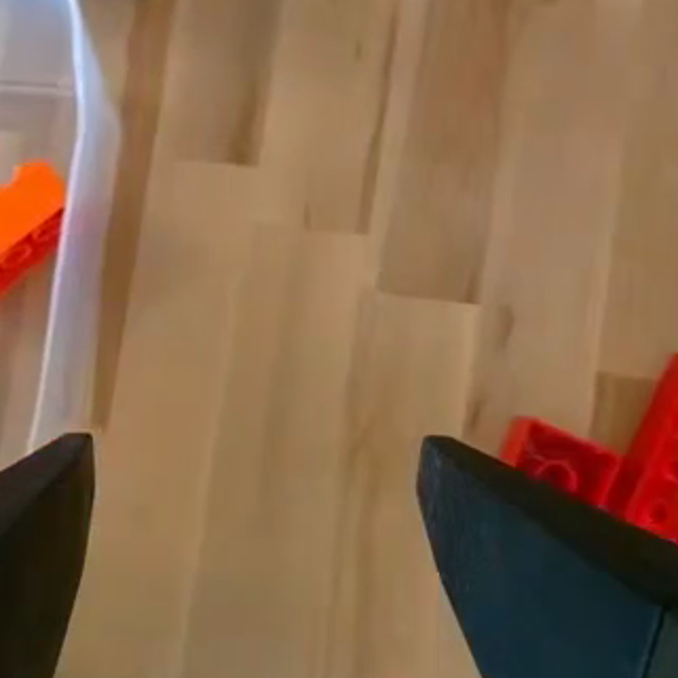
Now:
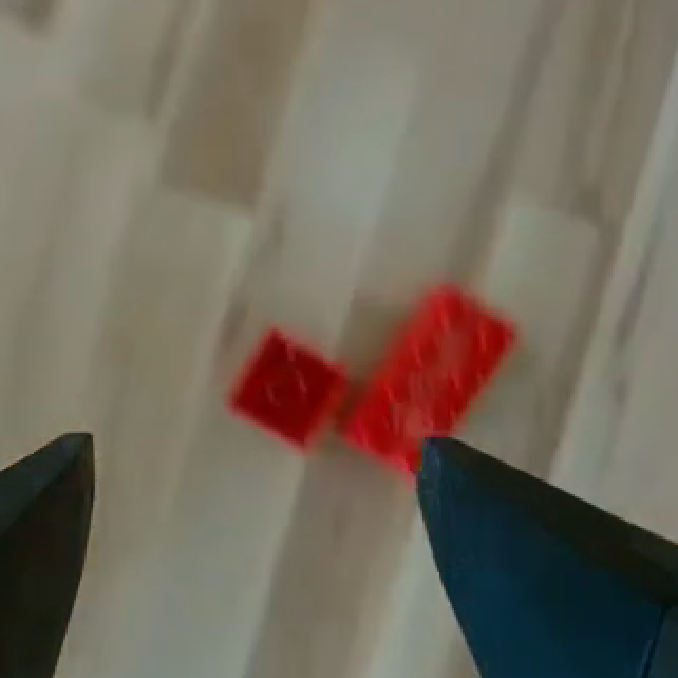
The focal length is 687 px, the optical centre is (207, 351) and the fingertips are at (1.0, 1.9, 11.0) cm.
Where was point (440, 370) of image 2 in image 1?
out of view
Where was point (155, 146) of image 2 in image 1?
[371, 257]
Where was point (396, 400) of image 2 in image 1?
[675, 478]
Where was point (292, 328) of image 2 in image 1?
[541, 417]
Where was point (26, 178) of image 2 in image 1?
[251, 305]
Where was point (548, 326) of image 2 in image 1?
out of view
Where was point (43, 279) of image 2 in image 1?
[278, 400]
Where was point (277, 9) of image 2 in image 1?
[471, 114]
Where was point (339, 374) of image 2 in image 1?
[607, 458]
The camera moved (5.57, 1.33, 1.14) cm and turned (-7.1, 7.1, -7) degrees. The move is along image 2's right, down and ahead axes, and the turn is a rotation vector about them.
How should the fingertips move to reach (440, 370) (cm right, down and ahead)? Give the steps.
In image 1: out of view, so can't triangulate
Estimated depth ≈ 23.0 cm
Right of the camera = (x - centre x) · depth / focal length = (440 - 207) · 23.0 / 687 = 7.8 cm
Down from the camera = (y - centre y) · depth / focal length = (370 - 351) · 23.0 / 687 = 0.6 cm
Offset = (right, down, depth) - fingertips = (7.8, 0.6, 23.0) - (1.0, 1.9, 11.0) = (6.8, -1.3, 12.0) cm
Between the fingers? no
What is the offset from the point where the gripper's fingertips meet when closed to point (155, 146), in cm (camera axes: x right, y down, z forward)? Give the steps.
In image 1: (371, 257)
Lens distortion: small
Without the rotation = (371, 257) rotated by (7.1, -7.1, 7) degrees = (301, 187)
Parallax in x = 301 - 155 = 146 px
Pixels from centre = 301 - 207 = 94 px
Depth = (focal length · move right - pixels from centre · move ahead) / parallax = (687 · 5.57 - 94 · 1.14) / 146 = (3826.59 - 107.16) / 146 = 3719.43 / 146 = 25.5 cm
Right of the camera = (x - centre x) · depth / focal length = (155 - 207) · 25.5 / 687 = -1.9 cm
Down from the camera = (y - centre y) · depth / focal length = (146 - 351) · 25.5 / 687 = -7.6 cm
Offset = (right, down, depth) - fingertips = (-1.9, -7.6, 25.5) - (1.0, 1.9, 11.0) = (-2.9, -9.5, 14.5) cm
Between the fingers? no
